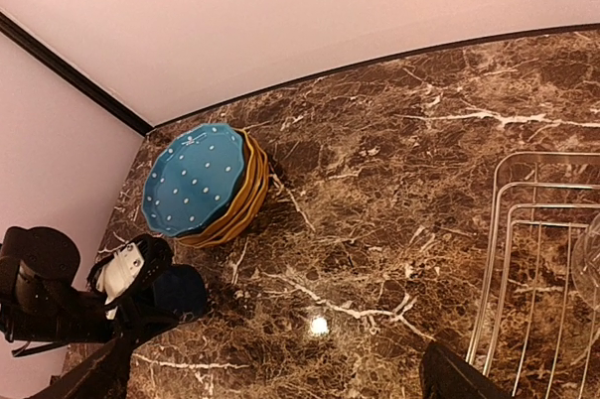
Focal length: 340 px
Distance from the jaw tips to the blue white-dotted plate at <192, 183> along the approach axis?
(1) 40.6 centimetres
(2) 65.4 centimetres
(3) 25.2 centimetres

(1) 40.6 centimetres

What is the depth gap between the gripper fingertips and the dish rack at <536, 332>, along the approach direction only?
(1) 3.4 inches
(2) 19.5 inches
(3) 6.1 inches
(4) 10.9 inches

(1) 3.4 inches

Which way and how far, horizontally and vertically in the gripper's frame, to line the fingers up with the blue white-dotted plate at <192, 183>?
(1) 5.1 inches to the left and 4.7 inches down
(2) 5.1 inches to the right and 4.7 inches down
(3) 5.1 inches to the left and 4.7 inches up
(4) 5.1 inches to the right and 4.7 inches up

(1) 5.1 inches to the left and 4.7 inches down

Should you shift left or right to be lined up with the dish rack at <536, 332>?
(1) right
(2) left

(1) right

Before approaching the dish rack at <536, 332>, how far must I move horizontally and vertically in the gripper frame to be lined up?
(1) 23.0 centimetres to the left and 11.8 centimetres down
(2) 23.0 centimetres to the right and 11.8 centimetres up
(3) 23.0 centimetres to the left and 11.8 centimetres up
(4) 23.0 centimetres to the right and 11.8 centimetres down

(4) 23.0 centimetres to the right and 11.8 centimetres down

